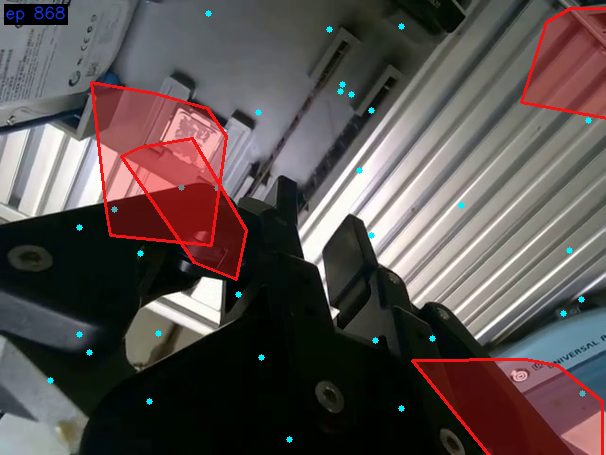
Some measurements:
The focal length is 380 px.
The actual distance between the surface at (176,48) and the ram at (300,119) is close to 92 mm.
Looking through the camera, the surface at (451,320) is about 111 mm away.
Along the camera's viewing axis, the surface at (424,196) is 295 mm out.
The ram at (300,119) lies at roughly 260 mm from the camera.
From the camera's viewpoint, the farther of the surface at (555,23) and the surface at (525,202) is the surface at (525,202).
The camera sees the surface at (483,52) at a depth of 246 mm.
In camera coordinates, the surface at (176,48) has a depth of 242 mm.
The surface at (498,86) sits 256 mm from the camera.
